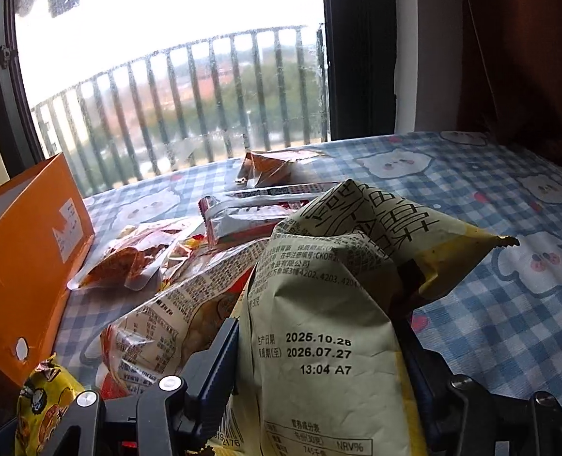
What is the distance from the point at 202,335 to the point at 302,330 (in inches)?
3.90

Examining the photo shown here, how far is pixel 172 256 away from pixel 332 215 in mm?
161

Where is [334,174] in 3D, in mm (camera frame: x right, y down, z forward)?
(66, -68, 365)

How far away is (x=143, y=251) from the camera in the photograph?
0.241 metres

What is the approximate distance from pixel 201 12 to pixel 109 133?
1.043 meters

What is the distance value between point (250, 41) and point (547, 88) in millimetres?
1807

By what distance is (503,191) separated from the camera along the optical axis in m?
0.294

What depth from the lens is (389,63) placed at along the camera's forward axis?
19.55 inches

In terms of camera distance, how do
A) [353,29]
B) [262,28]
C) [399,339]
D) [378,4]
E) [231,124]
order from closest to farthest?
[399,339]
[378,4]
[353,29]
[262,28]
[231,124]

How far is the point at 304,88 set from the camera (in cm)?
191.8

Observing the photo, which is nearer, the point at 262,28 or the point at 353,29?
the point at 353,29

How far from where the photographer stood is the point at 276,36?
165.5 centimetres

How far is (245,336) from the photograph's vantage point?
3.87 inches

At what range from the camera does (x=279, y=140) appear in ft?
6.999

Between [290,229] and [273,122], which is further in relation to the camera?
[273,122]

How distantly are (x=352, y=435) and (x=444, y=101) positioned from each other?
0.584 meters

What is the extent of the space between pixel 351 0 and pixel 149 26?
1.643 m

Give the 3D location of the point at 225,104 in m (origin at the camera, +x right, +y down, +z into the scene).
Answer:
(-0.395, -0.848, 1.904)

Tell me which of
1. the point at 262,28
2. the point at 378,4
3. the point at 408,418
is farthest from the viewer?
the point at 262,28

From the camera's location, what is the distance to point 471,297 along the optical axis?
0.184 metres

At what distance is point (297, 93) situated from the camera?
1929 millimetres

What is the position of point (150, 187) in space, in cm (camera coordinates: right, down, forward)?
(-19.8, -6.3, 41.8)

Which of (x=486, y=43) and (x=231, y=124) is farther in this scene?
(x=231, y=124)
